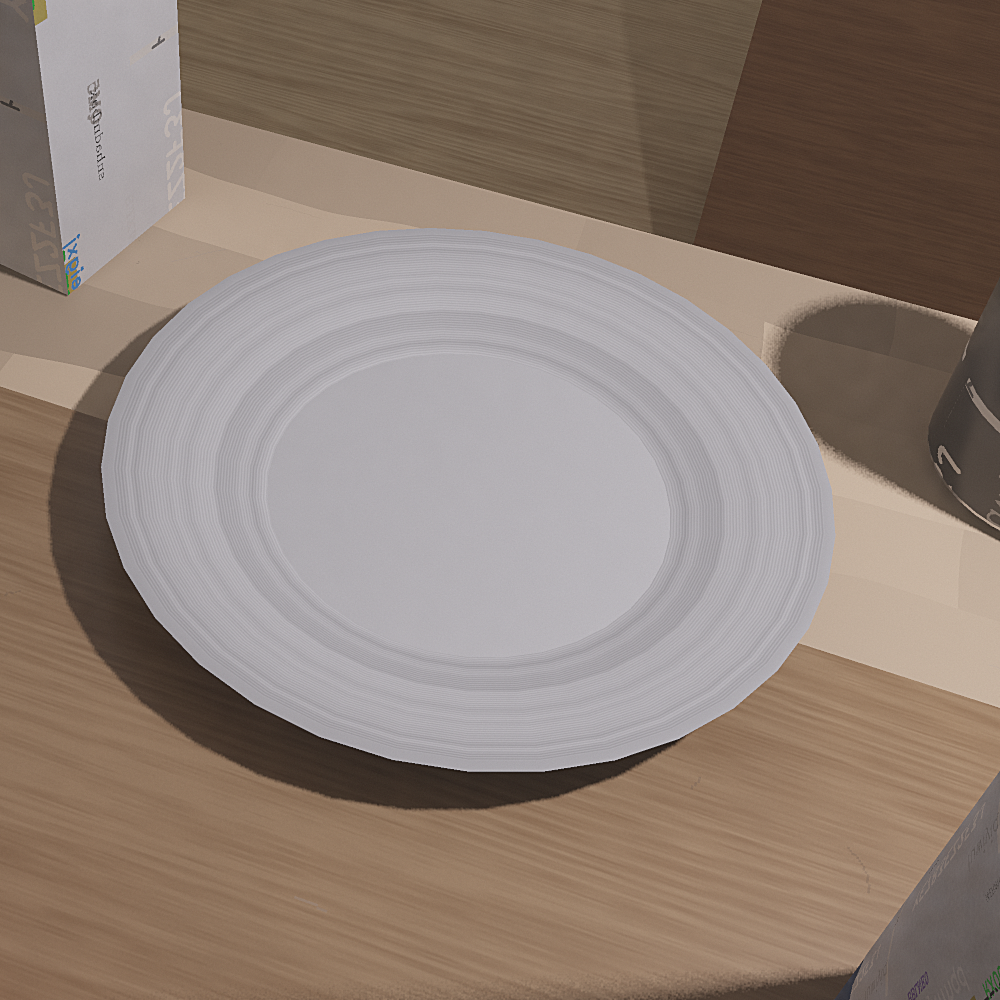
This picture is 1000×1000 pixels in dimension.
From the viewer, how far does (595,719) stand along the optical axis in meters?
0.360

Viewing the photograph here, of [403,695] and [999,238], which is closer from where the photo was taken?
[403,695]

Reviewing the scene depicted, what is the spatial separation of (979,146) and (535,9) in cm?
94.0

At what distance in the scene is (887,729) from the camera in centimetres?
38.8

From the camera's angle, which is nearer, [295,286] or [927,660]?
[927,660]

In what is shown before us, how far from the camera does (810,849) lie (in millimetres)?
360

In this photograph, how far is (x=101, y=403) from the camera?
1.422 ft

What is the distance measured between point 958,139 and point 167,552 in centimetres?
125.5

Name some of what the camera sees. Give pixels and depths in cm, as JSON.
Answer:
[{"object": "plate", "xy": [468, 500], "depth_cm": 41.9}]

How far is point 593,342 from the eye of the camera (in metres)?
0.463

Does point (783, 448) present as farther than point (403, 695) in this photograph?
Yes

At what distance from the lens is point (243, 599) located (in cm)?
37.5

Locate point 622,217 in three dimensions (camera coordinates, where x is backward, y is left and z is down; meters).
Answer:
(-1.860, -0.158, -0.365)

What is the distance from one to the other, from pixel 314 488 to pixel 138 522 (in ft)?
0.181

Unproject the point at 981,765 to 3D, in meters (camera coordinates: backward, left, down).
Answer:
(-0.384, -0.128, 0.071)

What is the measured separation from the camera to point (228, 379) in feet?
1.404

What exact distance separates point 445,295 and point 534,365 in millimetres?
37

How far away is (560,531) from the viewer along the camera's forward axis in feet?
1.362
